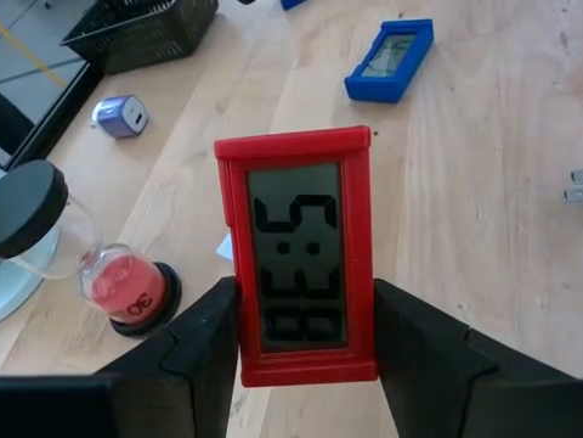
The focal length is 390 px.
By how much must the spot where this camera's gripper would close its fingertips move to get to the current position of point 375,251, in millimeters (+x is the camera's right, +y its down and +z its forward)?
(38, -5, 82)

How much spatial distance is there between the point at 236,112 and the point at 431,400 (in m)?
0.267

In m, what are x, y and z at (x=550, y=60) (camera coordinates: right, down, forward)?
(0.140, -0.086, 0.223)

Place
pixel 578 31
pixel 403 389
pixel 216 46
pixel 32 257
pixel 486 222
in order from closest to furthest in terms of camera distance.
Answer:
1. pixel 403 389
2. pixel 32 257
3. pixel 486 222
4. pixel 578 31
5. pixel 216 46

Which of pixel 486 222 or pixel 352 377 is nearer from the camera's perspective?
pixel 352 377

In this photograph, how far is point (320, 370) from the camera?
92 mm

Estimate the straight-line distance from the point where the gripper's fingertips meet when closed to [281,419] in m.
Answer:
0.081

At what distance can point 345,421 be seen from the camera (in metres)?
0.153

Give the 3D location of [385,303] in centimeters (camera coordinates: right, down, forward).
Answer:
(2.1, 1.9, 9.1)

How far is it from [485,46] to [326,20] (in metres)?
0.139

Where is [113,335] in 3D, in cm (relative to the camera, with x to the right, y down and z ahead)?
(-10.2, 6.6, 21.7)

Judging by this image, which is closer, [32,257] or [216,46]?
[32,257]

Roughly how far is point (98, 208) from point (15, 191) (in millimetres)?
150

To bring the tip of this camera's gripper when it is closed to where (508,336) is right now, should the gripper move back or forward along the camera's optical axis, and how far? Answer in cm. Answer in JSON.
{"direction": "forward", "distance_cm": 4.2}

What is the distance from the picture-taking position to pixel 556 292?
15.5 cm

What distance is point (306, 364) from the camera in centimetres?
9.3

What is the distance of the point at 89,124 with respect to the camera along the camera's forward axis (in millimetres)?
384

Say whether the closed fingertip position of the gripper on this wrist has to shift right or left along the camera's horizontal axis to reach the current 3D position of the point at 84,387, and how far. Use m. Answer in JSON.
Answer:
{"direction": "left", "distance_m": 0.021}

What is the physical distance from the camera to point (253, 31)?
371 millimetres

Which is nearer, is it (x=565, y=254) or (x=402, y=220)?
(x=565, y=254)

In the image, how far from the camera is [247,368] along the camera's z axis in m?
0.094

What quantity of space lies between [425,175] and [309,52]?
162mm

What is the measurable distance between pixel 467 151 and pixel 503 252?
6.1 cm

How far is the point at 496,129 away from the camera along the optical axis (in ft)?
0.686

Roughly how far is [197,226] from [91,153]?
174 mm

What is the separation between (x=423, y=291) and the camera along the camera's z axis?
17.3 cm

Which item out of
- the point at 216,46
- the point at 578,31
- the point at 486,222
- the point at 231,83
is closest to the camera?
the point at 486,222
